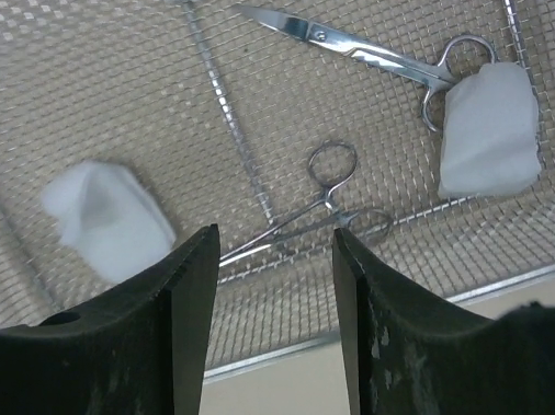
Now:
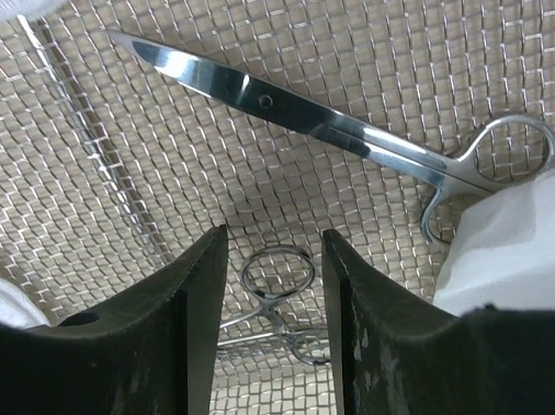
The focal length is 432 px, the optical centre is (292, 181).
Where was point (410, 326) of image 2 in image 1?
on the gripper
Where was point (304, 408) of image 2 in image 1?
hidden
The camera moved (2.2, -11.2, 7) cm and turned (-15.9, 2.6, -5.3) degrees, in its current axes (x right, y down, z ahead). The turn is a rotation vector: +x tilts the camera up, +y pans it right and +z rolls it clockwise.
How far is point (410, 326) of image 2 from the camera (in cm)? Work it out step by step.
Match in image 1: it moves with the camera, so can't triangulate
Estimated depth ≈ 3.8 cm
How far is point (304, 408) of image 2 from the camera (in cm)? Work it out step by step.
Match in image 1: hidden, so can't triangulate
Estimated depth ≈ 18.0 cm
